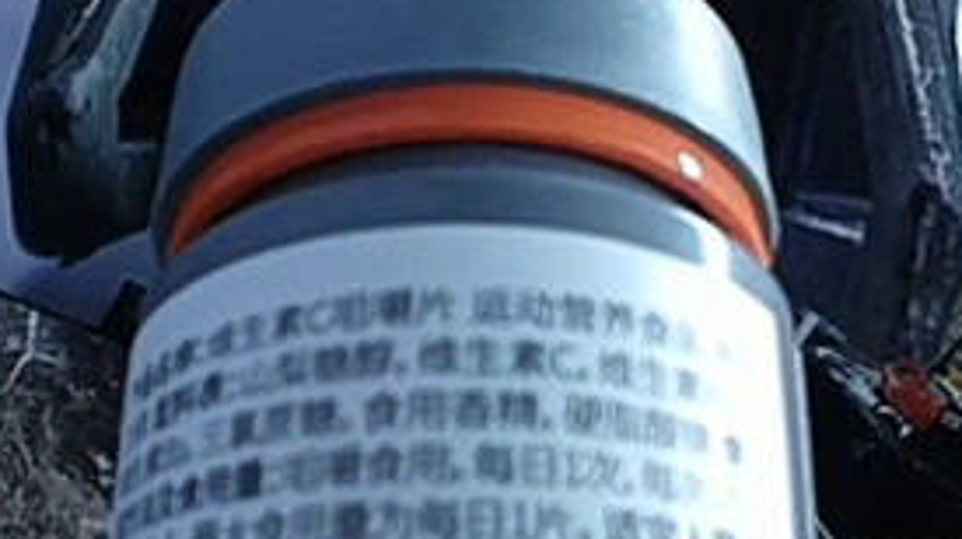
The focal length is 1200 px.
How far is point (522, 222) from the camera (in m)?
0.069
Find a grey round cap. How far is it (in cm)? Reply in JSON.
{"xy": [435, 1], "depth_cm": 7.7}
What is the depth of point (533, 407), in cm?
6.6
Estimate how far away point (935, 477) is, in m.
3.504
